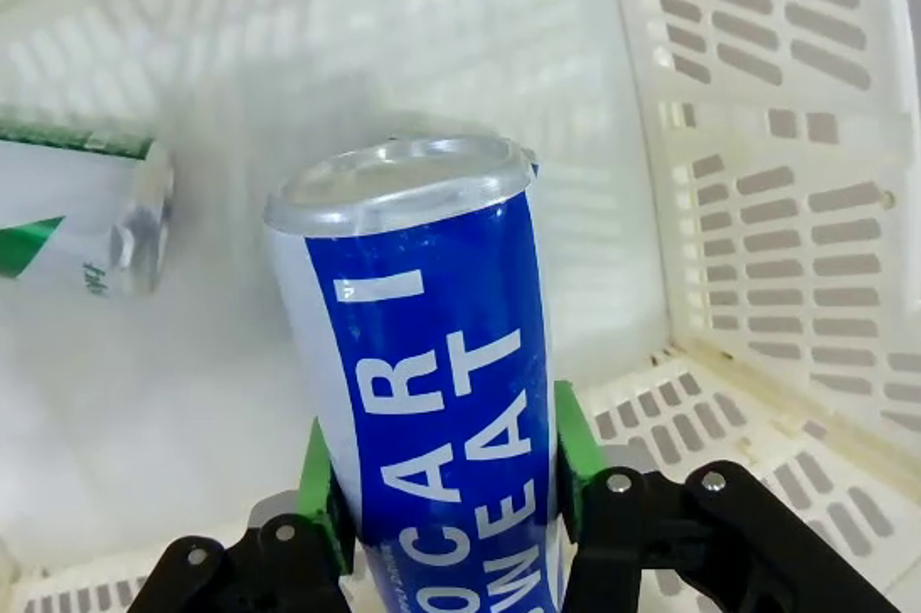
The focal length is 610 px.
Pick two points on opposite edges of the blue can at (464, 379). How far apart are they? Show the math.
Physical size ≈ 4.6 cm
Edge pixels: (312, 390), (550, 373)
Apparent size = sqrt((550 - 312)^2 + (390 - 373)^2) = 239 px
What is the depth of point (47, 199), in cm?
17.4
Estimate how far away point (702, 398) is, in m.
0.244
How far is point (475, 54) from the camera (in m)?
0.229
